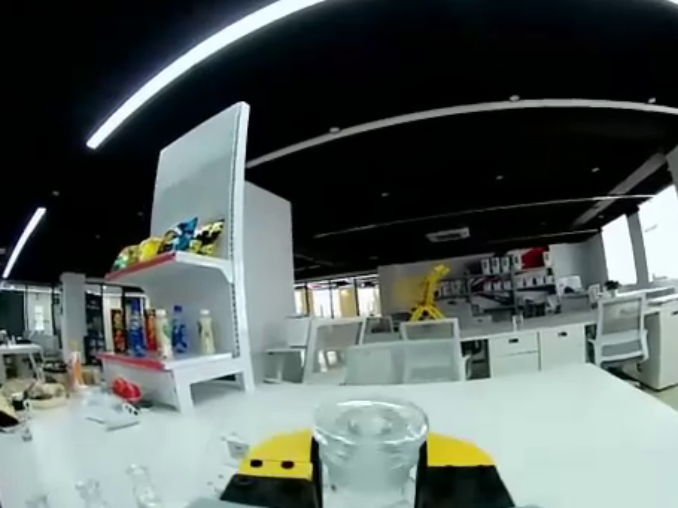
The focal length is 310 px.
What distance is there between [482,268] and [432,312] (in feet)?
9.573

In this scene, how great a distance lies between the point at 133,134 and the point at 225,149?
2139 millimetres

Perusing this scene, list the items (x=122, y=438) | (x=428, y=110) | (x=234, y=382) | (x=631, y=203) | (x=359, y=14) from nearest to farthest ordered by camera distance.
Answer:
(x=122, y=438)
(x=234, y=382)
(x=359, y=14)
(x=428, y=110)
(x=631, y=203)

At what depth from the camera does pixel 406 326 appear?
2282 millimetres

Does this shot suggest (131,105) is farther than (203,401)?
Yes

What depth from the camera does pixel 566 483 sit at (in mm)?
271

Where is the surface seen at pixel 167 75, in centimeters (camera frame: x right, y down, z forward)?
(-115.0, -119.2, 160.3)

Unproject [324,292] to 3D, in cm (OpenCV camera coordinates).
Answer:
(-25.7, 65.9, 536.0)

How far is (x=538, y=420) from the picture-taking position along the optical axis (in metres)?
0.520

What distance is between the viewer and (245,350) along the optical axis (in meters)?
1.219

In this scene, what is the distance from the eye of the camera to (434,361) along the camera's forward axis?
1116 mm

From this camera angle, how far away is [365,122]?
9.046ft

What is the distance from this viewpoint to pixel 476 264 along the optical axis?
5065mm

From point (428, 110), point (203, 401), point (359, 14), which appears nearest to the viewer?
point (203, 401)

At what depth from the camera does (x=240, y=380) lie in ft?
3.918

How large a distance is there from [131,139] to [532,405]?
147.64 inches

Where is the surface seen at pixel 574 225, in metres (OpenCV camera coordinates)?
(4.225, -0.620, 4.535)

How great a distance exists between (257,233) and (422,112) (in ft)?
7.045

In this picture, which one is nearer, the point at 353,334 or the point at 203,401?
the point at 203,401

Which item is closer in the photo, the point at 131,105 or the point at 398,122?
the point at 131,105

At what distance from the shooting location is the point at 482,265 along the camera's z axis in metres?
5.006

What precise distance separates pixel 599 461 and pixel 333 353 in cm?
146.7

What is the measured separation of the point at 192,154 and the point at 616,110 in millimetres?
3767
